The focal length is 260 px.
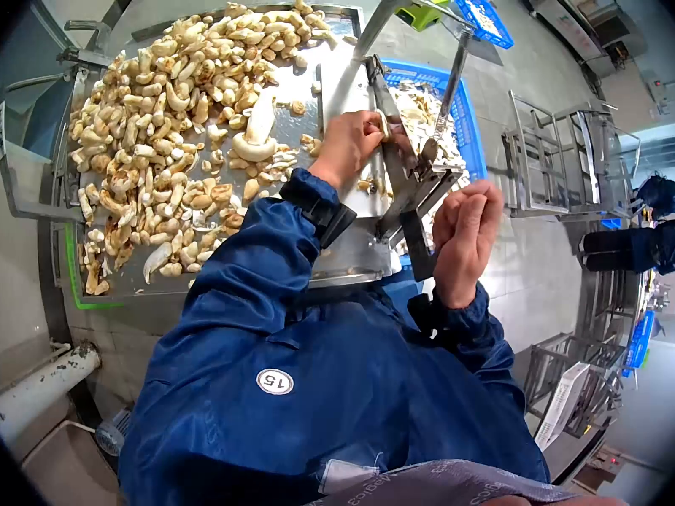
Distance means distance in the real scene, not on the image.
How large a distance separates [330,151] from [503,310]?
1661 mm

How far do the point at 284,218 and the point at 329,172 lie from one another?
0.306ft

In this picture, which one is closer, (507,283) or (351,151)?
(351,151)

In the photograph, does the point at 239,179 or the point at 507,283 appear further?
the point at 507,283

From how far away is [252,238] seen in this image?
29.2 cm

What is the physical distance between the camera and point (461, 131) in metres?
0.710

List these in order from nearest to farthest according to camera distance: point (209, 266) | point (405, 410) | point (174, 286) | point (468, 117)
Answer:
point (405, 410) < point (209, 266) < point (174, 286) < point (468, 117)

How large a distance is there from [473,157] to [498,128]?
46.93 inches

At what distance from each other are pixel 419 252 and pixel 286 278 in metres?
0.181

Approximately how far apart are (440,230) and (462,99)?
67.0 cm

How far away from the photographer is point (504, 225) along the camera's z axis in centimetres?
139.2

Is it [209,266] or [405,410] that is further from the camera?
[209,266]

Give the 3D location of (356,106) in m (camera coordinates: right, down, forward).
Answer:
(0.032, -0.261, 0.411)

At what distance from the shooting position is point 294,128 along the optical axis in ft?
1.307

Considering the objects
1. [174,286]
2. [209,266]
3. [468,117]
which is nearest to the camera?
[209,266]

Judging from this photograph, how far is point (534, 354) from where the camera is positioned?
1.518 m

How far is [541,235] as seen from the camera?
4.574 ft

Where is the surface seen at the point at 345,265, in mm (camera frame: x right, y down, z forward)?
(13, 21, 431)

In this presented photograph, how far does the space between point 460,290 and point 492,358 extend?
0.148m

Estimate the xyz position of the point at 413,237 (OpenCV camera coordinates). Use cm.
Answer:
(10.8, -2.2, 36.2)

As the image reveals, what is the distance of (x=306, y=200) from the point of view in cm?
32.0

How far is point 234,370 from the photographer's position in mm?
191

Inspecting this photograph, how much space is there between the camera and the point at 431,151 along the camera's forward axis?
0.299 m
